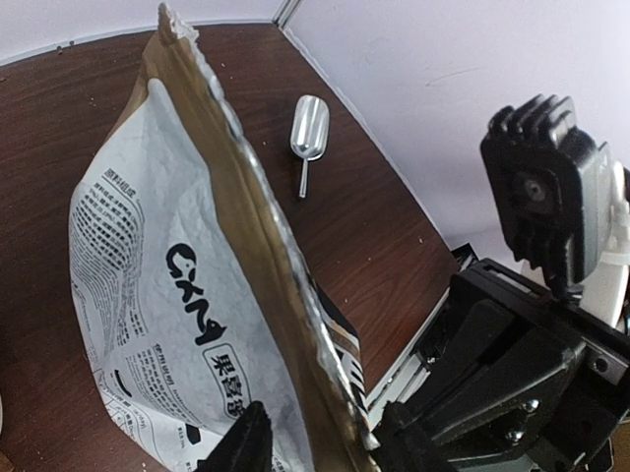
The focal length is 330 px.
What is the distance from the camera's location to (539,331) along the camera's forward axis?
0.329 feet

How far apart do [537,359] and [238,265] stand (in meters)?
0.11

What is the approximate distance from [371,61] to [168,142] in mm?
633

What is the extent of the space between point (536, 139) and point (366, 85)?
2.235 ft

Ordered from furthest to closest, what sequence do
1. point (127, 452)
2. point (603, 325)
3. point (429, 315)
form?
point (429, 315) > point (127, 452) > point (603, 325)

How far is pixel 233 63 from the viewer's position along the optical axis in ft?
1.73

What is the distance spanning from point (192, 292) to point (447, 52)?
0.62 m

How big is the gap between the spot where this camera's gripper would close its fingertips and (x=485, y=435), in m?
0.07

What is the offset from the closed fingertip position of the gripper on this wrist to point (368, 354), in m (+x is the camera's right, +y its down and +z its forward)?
(0.061, 0.099, 0.355)

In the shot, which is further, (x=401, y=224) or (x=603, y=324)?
(x=401, y=224)

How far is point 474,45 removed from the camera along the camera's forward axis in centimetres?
48.5

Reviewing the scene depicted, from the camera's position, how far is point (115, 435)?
247mm

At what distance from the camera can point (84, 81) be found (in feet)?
1.17

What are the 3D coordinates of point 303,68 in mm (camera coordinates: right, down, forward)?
(-43, -374, 631)

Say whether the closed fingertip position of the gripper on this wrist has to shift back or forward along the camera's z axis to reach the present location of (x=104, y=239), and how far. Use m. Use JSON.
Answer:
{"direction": "forward", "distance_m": 0.058}

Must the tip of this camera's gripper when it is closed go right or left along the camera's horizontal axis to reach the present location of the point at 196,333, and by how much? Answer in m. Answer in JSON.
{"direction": "left", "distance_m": 0.058}

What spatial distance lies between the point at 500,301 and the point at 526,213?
0.05 meters

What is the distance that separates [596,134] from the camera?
418 millimetres

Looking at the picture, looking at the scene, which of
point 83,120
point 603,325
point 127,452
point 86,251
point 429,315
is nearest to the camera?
point 603,325

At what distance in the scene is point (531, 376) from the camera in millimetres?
88

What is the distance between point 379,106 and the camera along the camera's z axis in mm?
670

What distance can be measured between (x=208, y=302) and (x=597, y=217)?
13.8 cm

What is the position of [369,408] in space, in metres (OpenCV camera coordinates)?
(0.062, 0.222, 0.414)

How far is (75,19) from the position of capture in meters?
0.34

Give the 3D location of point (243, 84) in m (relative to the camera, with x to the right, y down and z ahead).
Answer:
(-0.140, -0.282, 0.520)

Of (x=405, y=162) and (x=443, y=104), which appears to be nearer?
(x=443, y=104)

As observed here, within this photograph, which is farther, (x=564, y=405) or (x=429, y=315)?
(x=429, y=315)
